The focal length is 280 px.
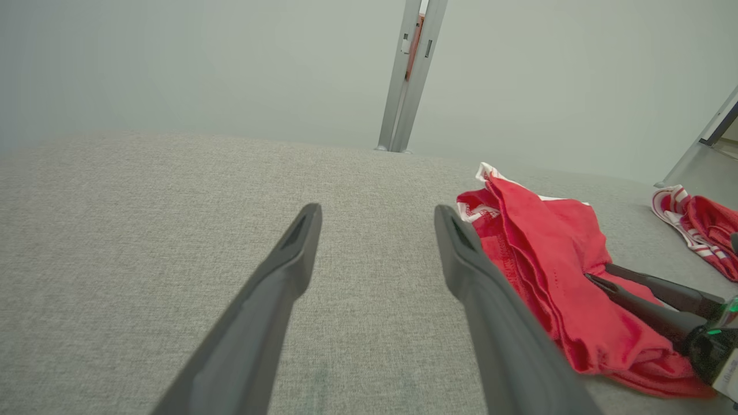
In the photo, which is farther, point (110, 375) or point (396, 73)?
point (396, 73)

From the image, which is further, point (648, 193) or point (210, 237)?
point (648, 193)

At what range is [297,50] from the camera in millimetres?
591

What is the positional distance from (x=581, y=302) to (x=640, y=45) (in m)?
0.839

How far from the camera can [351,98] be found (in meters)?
0.661

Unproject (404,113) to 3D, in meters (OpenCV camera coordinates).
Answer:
(0.088, -0.206, 0.694)

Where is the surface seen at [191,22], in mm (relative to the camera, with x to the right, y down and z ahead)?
(-349, -345, 538)

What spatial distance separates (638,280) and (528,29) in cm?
59.8

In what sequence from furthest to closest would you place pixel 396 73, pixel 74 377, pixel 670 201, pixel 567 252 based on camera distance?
1. pixel 396 73
2. pixel 670 201
3. pixel 567 252
4. pixel 74 377

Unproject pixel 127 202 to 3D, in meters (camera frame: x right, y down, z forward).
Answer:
(-0.210, 0.005, 0.237)

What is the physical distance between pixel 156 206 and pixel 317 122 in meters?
0.490

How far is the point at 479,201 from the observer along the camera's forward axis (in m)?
0.234

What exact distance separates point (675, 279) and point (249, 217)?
43.3 centimetres

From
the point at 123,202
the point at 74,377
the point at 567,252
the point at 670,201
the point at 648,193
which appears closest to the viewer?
the point at 74,377

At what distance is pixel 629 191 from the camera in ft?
1.533

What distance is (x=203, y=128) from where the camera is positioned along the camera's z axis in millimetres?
659

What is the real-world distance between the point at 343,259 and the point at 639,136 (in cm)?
103.2

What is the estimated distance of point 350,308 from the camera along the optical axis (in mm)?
190

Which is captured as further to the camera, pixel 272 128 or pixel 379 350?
pixel 272 128

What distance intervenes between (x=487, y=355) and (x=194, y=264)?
202mm

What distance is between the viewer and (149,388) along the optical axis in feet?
0.445

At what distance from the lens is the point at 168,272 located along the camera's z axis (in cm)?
18.8

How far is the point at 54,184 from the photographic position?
0.803 feet
